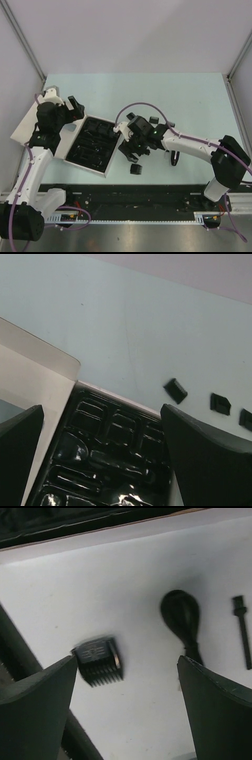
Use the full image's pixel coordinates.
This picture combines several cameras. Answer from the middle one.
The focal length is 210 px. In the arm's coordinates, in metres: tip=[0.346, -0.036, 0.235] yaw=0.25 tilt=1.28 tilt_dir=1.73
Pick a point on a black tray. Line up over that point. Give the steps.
Black tray: at (112, 448)
Where the gripper would land: (67, 436)
Error right in the picture ≈ 0.073 m
Error up in the picture ≈ -0.016 m
Picture right, in the arm's axes = (cos(yaw), sin(yaw)) = (cos(0.25), sin(0.25)) = (0.969, 0.247)
Picture up, in the arm's axes = (-sin(yaw), cos(yaw)) = (-0.247, 0.969)
Move = error right × picture right + error up × picture up = 0.073 × (0.969, 0.247) + (-0.016) × (-0.247, 0.969) = (0.075, 0.003) m
Target = tip + move = (0.346, -0.036) + (0.075, 0.003) = (0.421, -0.033) m
Distance to move = √(0.075² + 0.003²) = 0.075 m
Already lined up (within 0.02 m)? 0.075 ≥ 0.02, so no
